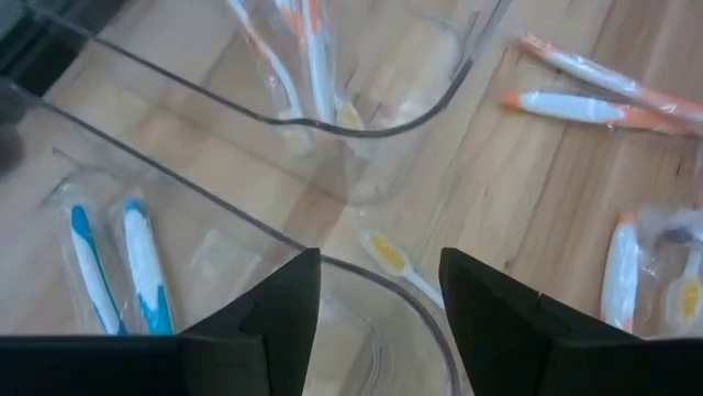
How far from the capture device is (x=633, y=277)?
0.182 m

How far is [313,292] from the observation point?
0.294 ft

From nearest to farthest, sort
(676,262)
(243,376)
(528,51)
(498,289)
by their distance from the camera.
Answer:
(243,376), (498,289), (676,262), (528,51)

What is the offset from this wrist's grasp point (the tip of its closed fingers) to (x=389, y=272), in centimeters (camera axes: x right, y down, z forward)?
(0.9, 2.0, 8.7)

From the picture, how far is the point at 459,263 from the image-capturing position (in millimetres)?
93

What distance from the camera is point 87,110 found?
238 mm

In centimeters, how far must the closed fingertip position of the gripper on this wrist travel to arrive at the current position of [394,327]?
9.2

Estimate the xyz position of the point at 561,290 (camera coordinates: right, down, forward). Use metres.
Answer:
(0.112, 0.048, 0.189)

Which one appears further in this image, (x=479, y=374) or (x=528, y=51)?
(x=528, y=51)

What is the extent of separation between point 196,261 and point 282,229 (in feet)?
0.173

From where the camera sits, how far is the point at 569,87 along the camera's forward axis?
0.223m

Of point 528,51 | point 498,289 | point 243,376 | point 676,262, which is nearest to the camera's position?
point 243,376

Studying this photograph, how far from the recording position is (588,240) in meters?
0.197

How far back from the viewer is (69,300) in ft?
0.656

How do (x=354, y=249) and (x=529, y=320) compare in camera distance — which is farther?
(x=354, y=249)

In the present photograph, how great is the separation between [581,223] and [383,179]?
115 mm

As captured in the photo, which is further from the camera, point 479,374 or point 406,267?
point 406,267

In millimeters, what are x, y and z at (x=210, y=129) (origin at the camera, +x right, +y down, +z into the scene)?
(-93, -47, 229)

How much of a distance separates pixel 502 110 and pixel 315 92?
118mm

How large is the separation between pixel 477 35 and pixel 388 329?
0.657 feet

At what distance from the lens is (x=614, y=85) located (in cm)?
21.4

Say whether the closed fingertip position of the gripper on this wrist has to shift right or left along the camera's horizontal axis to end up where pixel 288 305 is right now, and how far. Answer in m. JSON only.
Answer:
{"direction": "left", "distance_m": 0.023}

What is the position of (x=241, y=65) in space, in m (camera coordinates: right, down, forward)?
(-0.077, -0.093, 0.243)

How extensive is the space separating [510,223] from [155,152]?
222 millimetres

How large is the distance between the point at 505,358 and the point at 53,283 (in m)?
0.244

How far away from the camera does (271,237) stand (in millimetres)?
206

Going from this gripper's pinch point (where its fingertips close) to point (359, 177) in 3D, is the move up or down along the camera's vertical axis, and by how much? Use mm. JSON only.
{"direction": "up", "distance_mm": 33}
